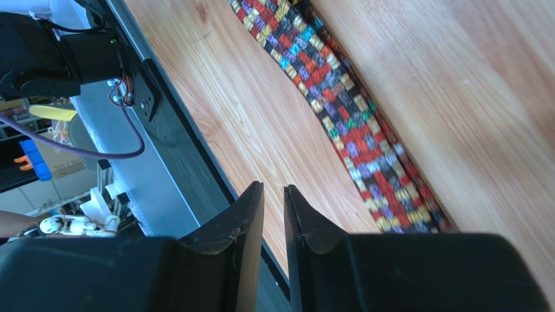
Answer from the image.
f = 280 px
Kindly provide the distance between the surface at x=28, y=175 and the surface at x=194, y=21.
A) 7036 mm B) 10999 mm C) 4501 mm D) 2879 mm
C
Estimate the camera's range to the surface at x=86, y=61.
A) 53 mm B) 350 mm C) 99 mm D) 186 mm
B
How far away from the viewer does the surface at x=505, y=225 sit?
A) 138 mm B) 32 mm C) 85 mm D) 52 mm
A
